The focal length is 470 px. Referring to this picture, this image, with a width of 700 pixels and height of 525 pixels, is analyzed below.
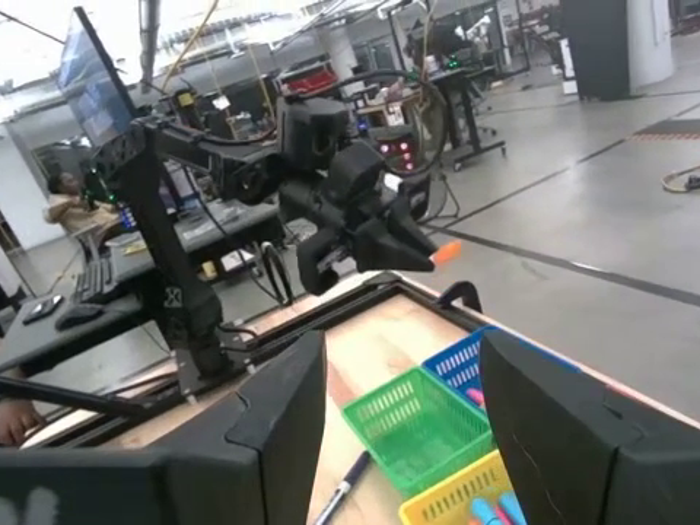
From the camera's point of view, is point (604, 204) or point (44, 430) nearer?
point (44, 430)

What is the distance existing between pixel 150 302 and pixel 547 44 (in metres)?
5.453

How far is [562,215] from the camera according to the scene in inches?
122.01

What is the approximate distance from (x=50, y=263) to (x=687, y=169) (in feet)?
16.787

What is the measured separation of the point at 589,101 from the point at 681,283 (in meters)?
3.934

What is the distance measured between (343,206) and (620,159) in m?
3.920

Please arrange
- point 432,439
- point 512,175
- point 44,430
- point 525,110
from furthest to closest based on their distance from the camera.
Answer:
point 525,110, point 512,175, point 44,430, point 432,439

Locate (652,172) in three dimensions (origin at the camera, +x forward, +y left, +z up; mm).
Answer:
(3234, -2109, 626)

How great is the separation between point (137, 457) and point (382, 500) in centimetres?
50.4

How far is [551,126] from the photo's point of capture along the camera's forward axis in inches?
201.00

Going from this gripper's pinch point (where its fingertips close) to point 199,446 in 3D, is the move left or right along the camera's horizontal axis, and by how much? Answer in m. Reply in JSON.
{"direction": "left", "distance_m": 0.031}

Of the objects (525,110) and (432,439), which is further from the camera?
(525,110)

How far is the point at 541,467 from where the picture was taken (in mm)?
76

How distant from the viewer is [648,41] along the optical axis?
15.145ft

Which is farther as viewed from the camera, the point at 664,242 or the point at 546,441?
the point at 664,242

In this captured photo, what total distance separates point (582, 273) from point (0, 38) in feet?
15.833

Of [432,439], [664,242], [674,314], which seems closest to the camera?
[432,439]

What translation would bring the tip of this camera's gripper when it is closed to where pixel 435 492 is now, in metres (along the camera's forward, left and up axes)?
(0.295, -0.061, -0.179)

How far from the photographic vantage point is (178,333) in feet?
2.532

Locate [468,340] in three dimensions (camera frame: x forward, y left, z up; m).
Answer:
(0.594, -0.150, -0.099)

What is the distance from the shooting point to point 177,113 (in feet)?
4.857

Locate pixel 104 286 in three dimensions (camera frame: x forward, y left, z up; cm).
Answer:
(122.0, 63.4, -6.2)

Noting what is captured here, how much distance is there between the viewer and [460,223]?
11.521 ft

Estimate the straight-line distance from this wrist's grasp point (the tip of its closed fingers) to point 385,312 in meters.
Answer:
0.748

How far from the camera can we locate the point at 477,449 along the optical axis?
44.0 cm

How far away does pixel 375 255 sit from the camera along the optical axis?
0.467m

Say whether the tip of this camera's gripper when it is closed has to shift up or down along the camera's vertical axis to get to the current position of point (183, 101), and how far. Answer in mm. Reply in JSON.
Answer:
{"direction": "up", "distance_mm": 530}
